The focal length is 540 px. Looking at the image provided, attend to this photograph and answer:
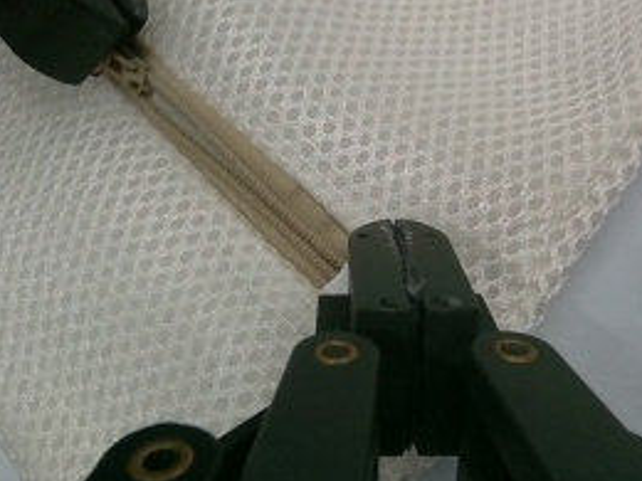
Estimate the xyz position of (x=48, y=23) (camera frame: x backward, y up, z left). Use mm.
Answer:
(-98, 38, 47)

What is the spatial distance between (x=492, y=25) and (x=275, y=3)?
0.051 metres

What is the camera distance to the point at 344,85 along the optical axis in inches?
4.63

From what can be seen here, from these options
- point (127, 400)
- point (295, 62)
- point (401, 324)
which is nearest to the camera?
point (401, 324)

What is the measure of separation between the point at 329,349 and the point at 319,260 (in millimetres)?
31

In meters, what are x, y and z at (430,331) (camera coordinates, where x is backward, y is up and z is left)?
(-0.072, -0.012, -0.015)

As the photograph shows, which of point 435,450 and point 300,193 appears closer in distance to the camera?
point 435,450

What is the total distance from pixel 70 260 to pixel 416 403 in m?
0.073

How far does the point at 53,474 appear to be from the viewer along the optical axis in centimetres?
9.4

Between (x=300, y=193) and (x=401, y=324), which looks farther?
(x=300, y=193)

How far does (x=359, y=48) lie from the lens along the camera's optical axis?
124mm

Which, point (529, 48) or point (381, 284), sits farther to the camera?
point (529, 48)

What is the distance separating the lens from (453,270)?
0.081m

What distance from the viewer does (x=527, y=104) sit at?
10.7 cm

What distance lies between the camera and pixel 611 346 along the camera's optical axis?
3.87 inches

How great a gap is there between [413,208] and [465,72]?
0.038 m

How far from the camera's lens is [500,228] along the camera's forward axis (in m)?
0.094

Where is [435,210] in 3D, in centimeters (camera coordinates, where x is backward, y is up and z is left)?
(-9.9, 0.5, -2.1)

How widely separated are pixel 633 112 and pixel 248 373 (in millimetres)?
85

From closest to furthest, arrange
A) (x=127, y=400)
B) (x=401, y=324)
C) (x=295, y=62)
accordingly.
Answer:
(x=401, y=324), (x=127, y=400), (x=295, y=62)

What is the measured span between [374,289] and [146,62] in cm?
8.6

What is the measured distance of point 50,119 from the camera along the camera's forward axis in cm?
13.1

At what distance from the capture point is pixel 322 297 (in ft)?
0.292
